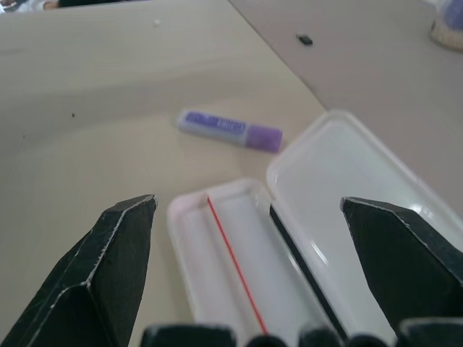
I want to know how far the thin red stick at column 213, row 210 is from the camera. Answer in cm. Roughly 24.6 centimeters from the viewpoint.
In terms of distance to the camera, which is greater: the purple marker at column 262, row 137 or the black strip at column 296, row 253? The purple marker, it's more distant.
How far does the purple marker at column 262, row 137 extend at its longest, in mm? Roughly 111 millimeters.
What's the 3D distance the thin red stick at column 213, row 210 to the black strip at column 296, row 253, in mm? approx 77 millimeters
